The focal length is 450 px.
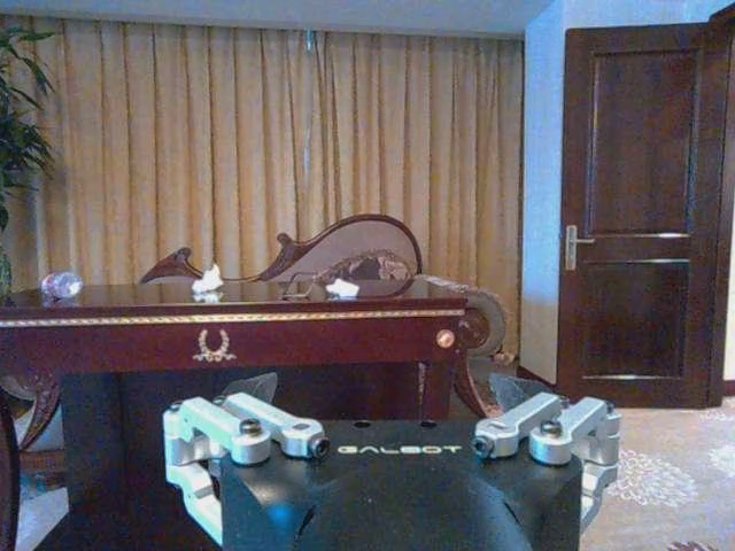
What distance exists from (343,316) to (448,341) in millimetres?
259

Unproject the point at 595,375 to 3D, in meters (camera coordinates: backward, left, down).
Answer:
(-2.460, -1.275, 0.537)

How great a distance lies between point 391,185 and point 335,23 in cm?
109.9

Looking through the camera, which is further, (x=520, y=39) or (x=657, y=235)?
(x=520, y=39)

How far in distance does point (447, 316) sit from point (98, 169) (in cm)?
280.8

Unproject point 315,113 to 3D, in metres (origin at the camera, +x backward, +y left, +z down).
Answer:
(-3.079, 0.331, -1.137)

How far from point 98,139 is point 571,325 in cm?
313.6

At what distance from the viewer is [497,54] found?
323.5 cm

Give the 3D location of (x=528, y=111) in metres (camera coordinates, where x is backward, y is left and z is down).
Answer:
(-2.821, -1.041, -1.052)

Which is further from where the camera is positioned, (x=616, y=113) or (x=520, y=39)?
(x=520, y=39)

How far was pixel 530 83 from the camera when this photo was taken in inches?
109.95

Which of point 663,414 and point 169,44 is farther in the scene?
point 169,44

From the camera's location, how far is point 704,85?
7.492 ft

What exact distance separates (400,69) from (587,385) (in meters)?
2.380

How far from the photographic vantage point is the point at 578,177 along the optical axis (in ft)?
7.820

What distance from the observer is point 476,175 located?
328.6cm

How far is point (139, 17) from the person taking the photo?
2.747 m

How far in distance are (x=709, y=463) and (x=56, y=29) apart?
13.907 ft

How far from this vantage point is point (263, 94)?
3022mm

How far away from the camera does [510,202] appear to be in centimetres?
334.2

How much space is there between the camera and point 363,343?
3.491 ft
